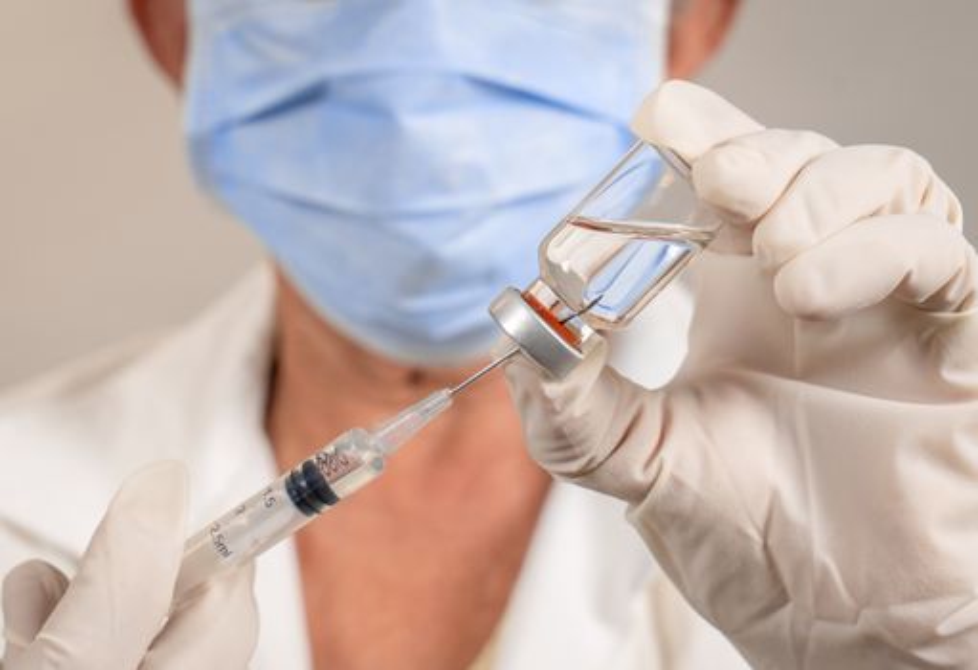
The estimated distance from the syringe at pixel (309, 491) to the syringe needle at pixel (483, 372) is 0.04 m.
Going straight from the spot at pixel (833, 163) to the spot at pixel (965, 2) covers 0.21 m.
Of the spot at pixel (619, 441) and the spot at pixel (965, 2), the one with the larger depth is the spot at pixel (965, 2).
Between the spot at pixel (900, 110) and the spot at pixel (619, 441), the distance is 0.21 m.
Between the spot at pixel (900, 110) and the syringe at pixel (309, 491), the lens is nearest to the syringe at pixel (309, 491).
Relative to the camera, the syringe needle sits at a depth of 0.35 m.
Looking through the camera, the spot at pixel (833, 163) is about 0.35 m away.
